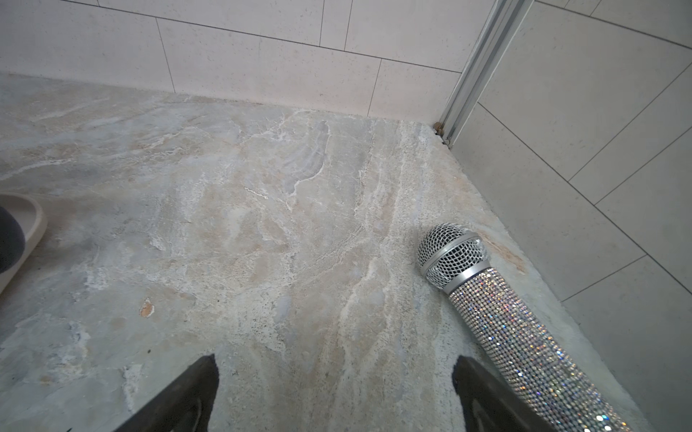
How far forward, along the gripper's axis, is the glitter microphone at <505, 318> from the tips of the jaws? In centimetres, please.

5.8 cm

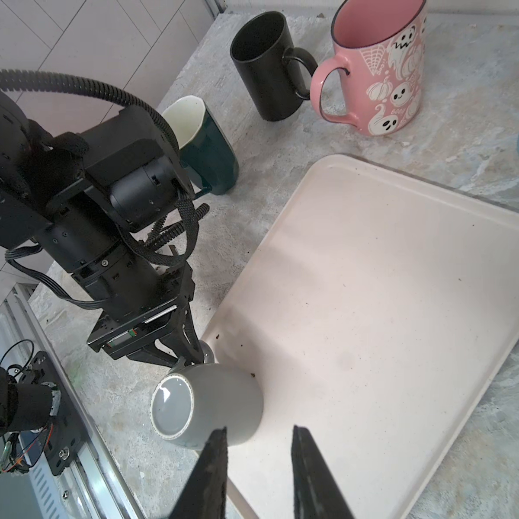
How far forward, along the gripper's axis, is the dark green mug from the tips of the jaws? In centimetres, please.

35.2 cm

